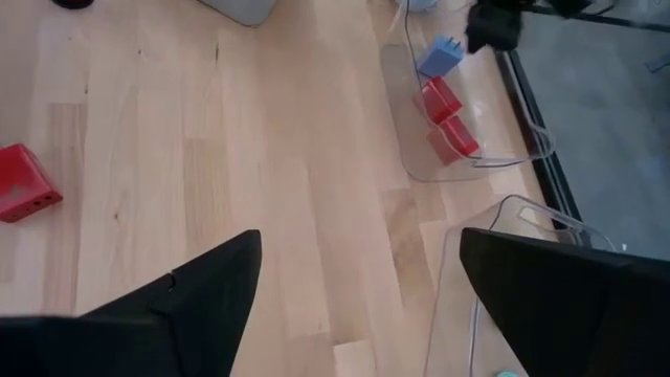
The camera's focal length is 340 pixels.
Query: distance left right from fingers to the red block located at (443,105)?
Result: Should be 14.1 cm to the right.
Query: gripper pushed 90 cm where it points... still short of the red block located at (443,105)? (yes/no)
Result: No.
